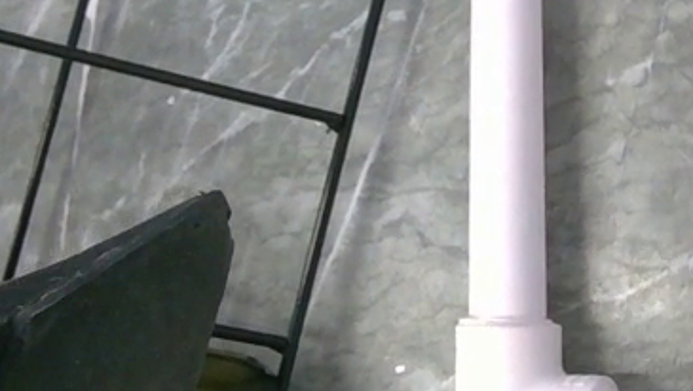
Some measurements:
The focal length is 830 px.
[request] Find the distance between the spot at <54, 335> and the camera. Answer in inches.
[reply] Close to 3.8 in.
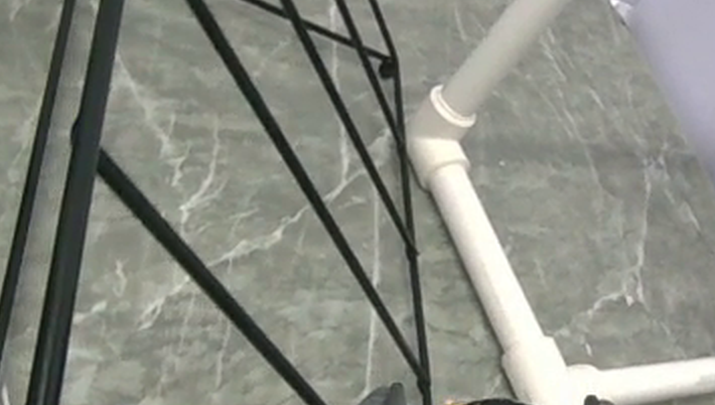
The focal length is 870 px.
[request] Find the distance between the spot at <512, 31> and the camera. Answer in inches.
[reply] Close to 19.9 in.
